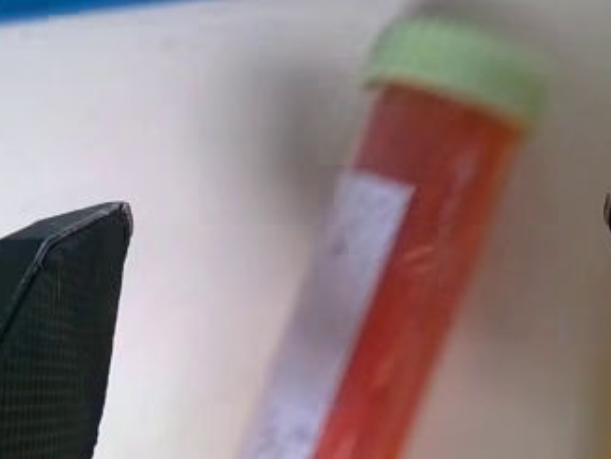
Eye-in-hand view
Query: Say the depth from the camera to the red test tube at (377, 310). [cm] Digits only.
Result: 12.3
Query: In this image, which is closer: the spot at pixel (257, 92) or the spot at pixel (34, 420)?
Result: spot at pixel (34, 420)
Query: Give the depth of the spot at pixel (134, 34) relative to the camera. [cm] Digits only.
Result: 17.1
